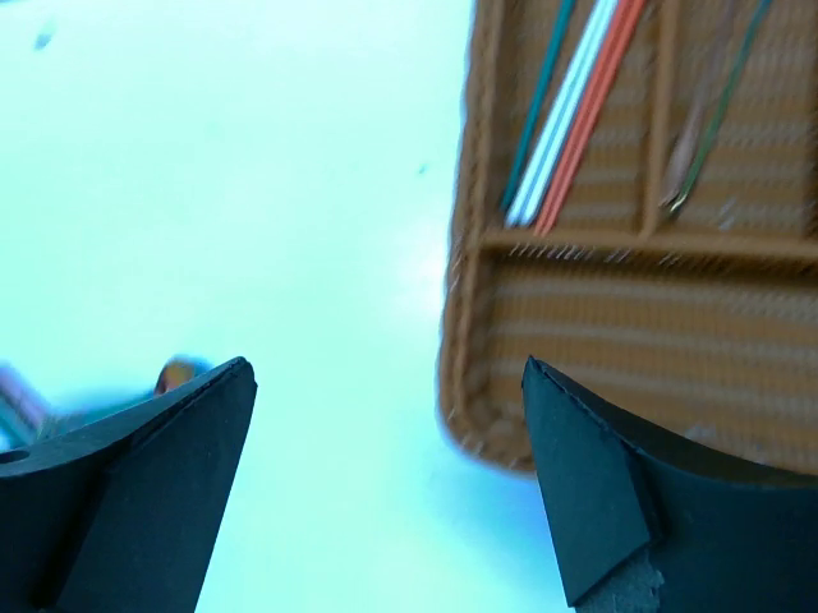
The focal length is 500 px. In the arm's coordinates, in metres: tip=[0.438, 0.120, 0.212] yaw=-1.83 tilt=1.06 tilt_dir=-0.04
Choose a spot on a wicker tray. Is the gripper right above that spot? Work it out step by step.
Wicker tray: at (685, 319)
Going straight down, the gripper lands at: (505, 376)
Gap right in the image ≈ 0.106 m
Gap up in the image ≈ 0.033 m
Image right, in the arm's axes = (cos(yaw), sin(yaw)) = (cos(-1.83), sin(-1.83)) = (-0.256, -0.967)
Image up, in the arm's axes = (-sin(yaw), cos(yaw)) = (0.967, -0.256)
Move = gap right · image right + gap up · image up = 0.106 · (-0.256, -0.967) + 0.033 · (0.967, -0.256) = (0.005, -0.111) m
Target = tip + move = (0.438, 0.120) + (0.005, -0.111) = (0.443, 0.009) m
Distance to move = √(0.005² + (-0.111)²) = 0.111 m
Lined up (within 0.02 m)? 0.111 ≥ 0.02, so no
